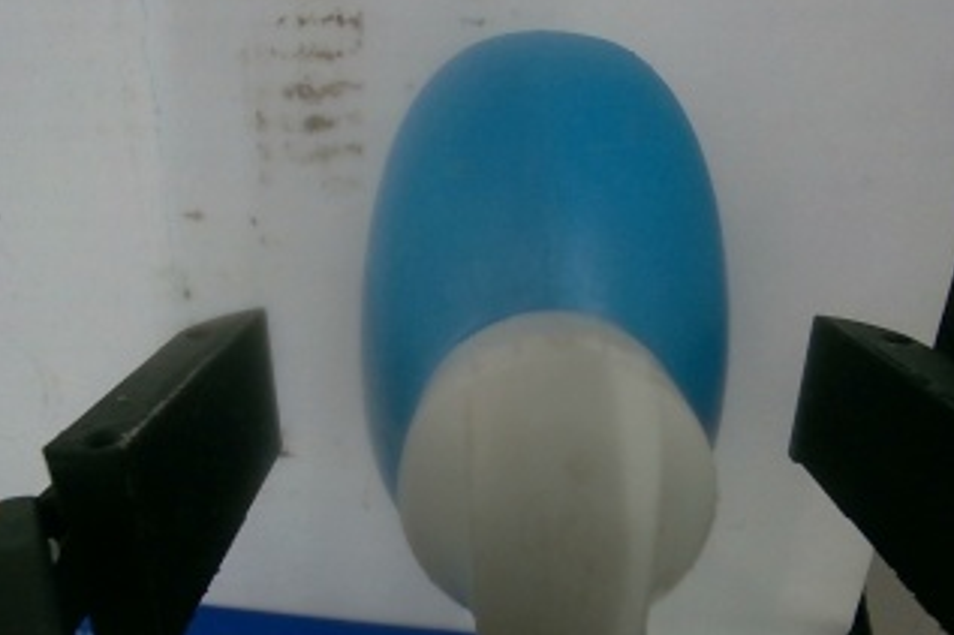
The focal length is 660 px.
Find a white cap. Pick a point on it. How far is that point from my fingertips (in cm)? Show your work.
Where the fingertips would meet: pixel (525, 368), depth: about 11.4 cm
White cap: pixel (561, 483), depth: about 5.8 cm
Forward = object depth - fingertip depth = 5.8 - 11.4 = -5.6 cm
Right of the fingertips: about -0.1 cm
Down from the fingertips: about 0.7 cm
Total distance = sqrt(forward^2 + right^2 + down^2) = sqrt((-5.6)^2 + (-0.1)^2 + 0.7^2) = 5.6 cm
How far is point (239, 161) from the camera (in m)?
0.242
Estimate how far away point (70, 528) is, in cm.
6.6
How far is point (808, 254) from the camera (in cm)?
24.2
